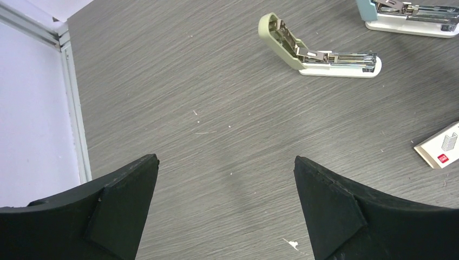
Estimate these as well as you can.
[request] Tell me whether the stapler at pixel (326,63) sits left of the fingers. (yes/no)
[reply] no
[request] how far left-right is the box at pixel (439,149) relative to the hand
Use m. Round it. Use signs: + is right.
[reply] 0.24
[request] Suppose you drive the end effector forward by 0.03 m. Would you still come up short of the box? (yes/no)
[reply] yes
[request] How far must the jaws travel forward to reach the level of the stapler at pixel (326,63)? Use m. Round it.
[reply] 0.18
